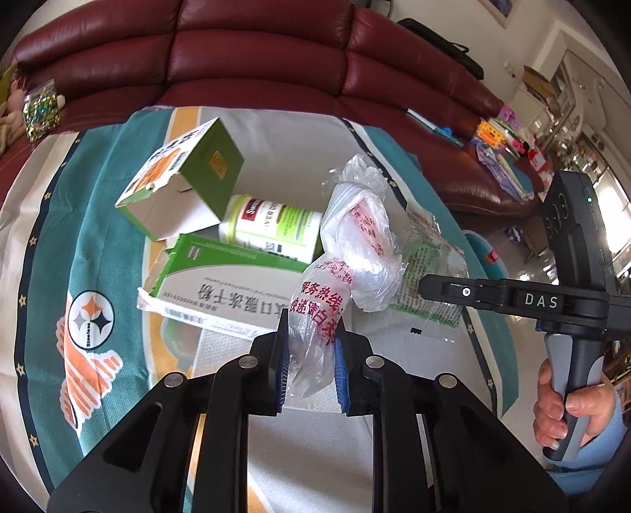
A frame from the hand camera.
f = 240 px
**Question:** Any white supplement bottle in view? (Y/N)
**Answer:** Y.

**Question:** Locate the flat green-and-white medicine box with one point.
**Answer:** (213, 292)

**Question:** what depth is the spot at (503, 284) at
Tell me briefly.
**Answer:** The spot at (503, 284) lies at roughly 10.5cm from the camera.

